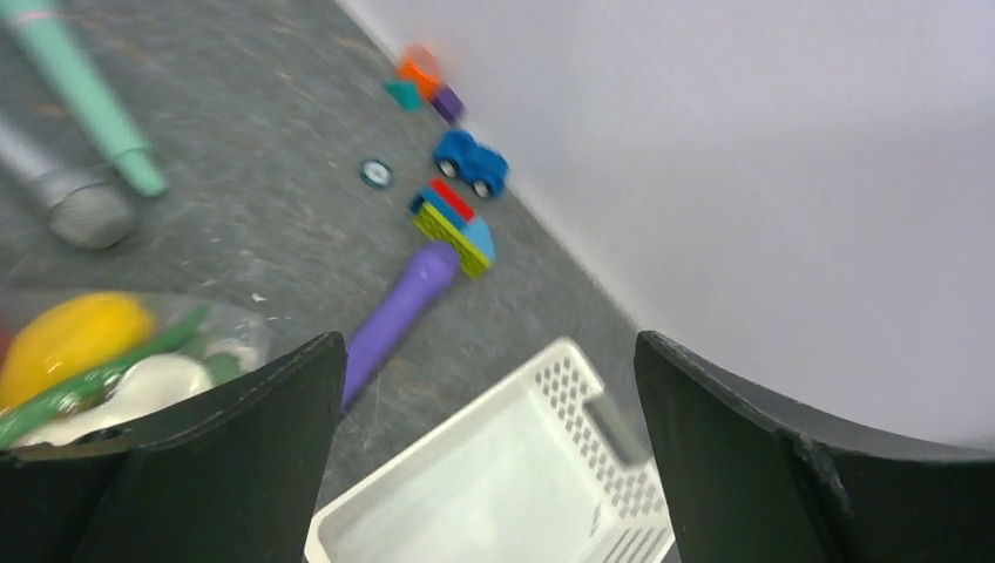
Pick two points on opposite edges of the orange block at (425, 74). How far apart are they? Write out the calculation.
Real span ≈ 6.1 cm
Endpoints: (403, 55), (440, 87)
Span in the image = √((440 - 403)² + (87 - 55)²) = 49 px
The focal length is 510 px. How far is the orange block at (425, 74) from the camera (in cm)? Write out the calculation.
Depth = focal length · real span / span in the image = 510 · 6.1 / 49 = 63.5 cm
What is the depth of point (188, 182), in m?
0.46
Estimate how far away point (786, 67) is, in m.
0.47
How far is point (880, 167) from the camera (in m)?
0.47
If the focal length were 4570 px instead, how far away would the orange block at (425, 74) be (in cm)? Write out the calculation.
Depth = focal length · real span / span in the image = 4570 · 6.1 / 49 = 568.9 cm
